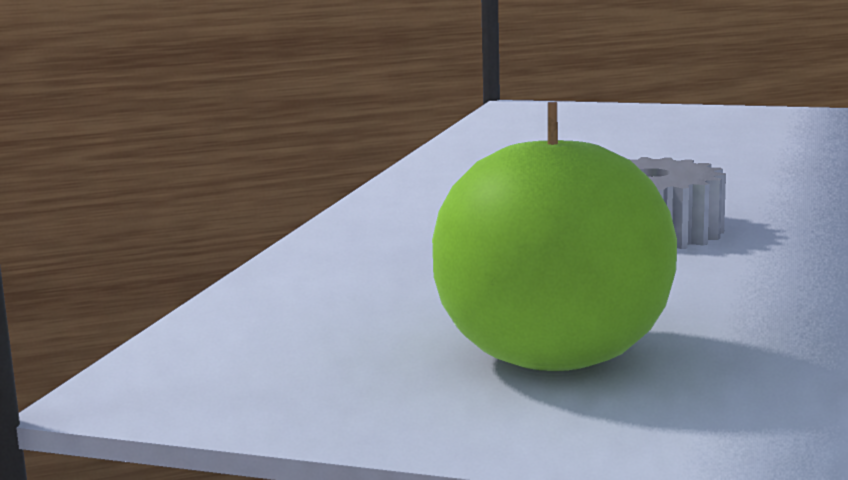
the spot at pixel x=760, y=361 camera depth: 0.333 m
the spot at pixel x=596, y=88 distance from lens: 0.929 m
depth of the spot at pixel x=546, y=143: 0.324 m
excess range of the spot at pixel x=698, y=308 relative to the spot at pixel x=244, y=461: 0.083 m
the spot at pixel x=68, y=285 range from camera: 0.851 m
